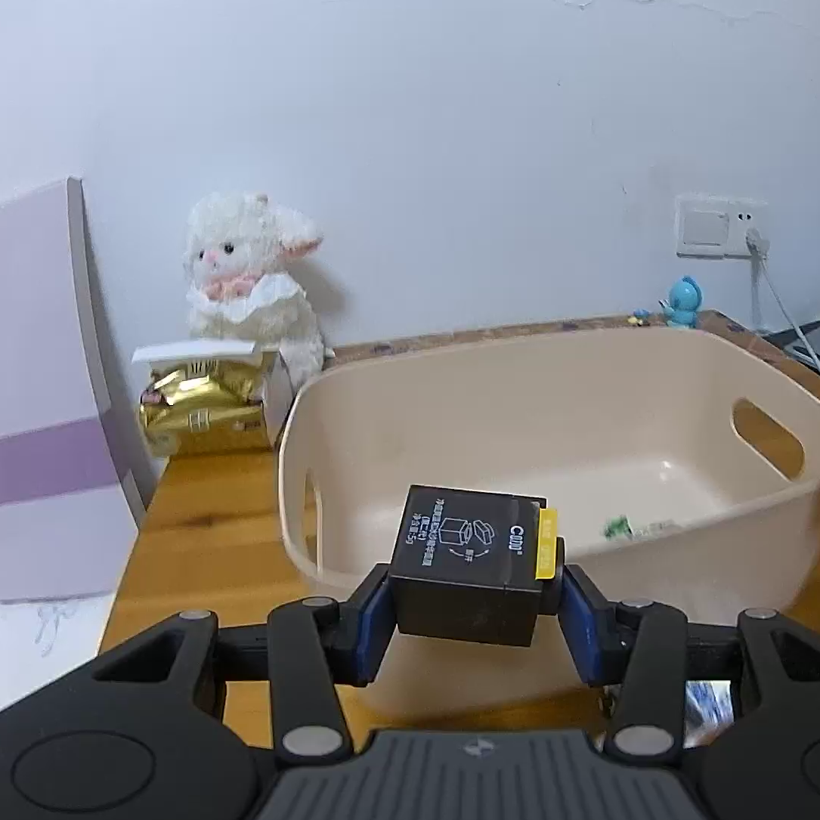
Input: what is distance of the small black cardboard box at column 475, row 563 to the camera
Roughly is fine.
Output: Its depth is about 5 inches.
